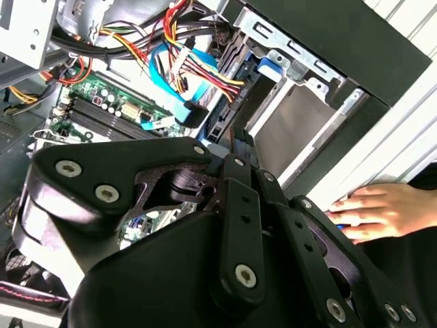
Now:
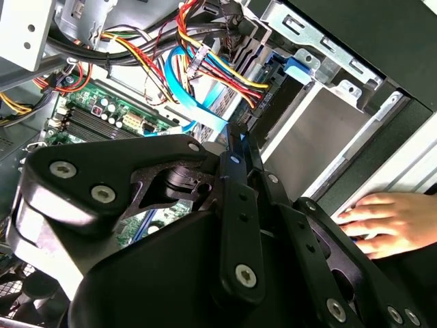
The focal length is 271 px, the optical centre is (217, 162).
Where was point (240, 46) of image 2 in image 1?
[229, 42]
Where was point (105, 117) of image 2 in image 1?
[105, 107]
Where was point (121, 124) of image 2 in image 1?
[120, 113]
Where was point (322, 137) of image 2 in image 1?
[302, 127]
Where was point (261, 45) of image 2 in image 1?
[243, 44]
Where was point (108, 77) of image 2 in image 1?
[107, 69]
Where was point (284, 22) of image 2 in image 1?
[254, 28]
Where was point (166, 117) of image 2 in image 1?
[162, 107]
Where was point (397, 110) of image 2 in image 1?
[359, 105]
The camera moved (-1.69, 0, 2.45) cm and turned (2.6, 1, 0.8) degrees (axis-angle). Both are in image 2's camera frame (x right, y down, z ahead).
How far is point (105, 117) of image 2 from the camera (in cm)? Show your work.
Match in image 1: (105, 107)
Lens distortion: small
With the camera's turn undone = (105, 107) rotated by (-2.6, -1, -0.8) degrees = (100, 121)
Disparity in x = 100 - 105 = -5 px, too small to triangulate
Estimated depth: about 31.0 cm
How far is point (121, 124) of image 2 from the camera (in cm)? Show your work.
Match in image 1: (120, 113)
Lens distortion: small
With the camera's turn undone = (120, 113) rotated by (-2.6, -1, -0.8) degrees = (115, 127)
Disparity in x = 115 - 121 = -6 px, too small to triangulate
Estimated depth: about 31.6 cm
